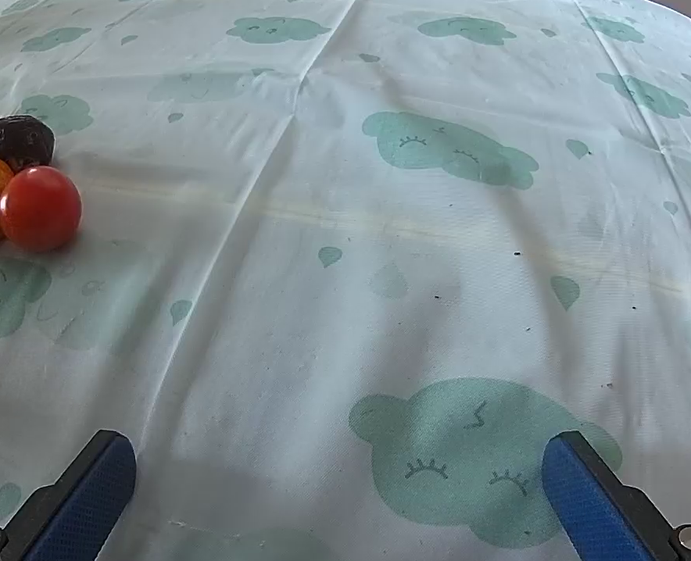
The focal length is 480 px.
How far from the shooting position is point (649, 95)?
23.9cm

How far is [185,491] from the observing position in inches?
4.11

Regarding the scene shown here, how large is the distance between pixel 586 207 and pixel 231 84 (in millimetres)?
172

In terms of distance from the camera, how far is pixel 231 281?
14.4cm

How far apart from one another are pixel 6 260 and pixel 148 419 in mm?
95

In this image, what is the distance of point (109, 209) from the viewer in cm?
16.5

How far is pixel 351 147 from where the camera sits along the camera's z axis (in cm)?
18.6

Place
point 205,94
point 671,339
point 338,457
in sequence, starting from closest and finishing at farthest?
point 338,457
point 671,339
point 205,94

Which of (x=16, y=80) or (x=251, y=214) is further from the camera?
(x=16, y=80)

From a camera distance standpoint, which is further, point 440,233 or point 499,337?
point 440,233

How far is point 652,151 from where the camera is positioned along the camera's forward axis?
19.9cm

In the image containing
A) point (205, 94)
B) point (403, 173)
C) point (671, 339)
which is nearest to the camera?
point (671, 339)

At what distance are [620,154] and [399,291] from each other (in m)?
0.139

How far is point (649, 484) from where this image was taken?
0.340 ft

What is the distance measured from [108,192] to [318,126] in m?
0.090

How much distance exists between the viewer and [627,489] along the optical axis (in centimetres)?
7.7

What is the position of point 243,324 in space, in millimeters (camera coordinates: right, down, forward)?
(-29, 13, 135)

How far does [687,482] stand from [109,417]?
0.163 meters

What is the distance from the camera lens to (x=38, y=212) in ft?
0.449

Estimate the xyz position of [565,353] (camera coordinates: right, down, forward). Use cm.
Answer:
(6.5, 2.1, 13.0)

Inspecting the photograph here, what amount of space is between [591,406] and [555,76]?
7.88 inches

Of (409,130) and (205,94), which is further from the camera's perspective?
(205,94)

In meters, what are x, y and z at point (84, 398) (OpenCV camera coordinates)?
(-0.074, 0.033, 0.118)
